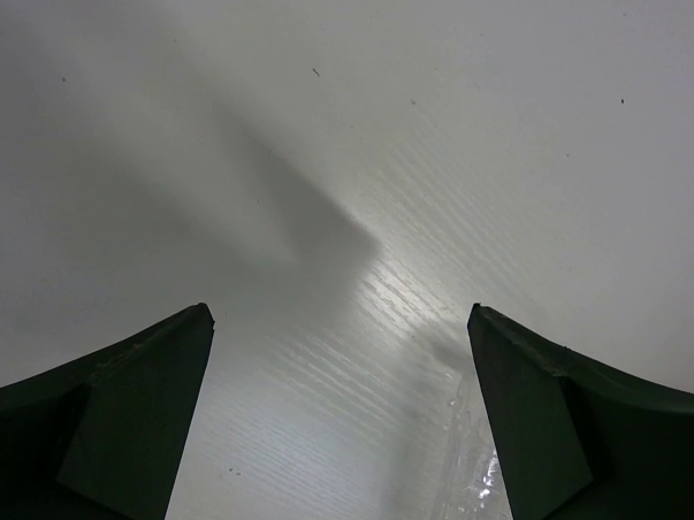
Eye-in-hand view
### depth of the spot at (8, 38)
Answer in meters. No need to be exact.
0.15 meters

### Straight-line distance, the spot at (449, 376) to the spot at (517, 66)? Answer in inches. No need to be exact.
6 inches

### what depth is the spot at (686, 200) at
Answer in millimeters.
239 millimeters

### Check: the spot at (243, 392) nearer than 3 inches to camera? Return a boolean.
false

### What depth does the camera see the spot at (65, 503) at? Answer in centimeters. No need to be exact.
8 centimeters

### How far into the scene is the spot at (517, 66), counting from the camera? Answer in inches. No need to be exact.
8 inches

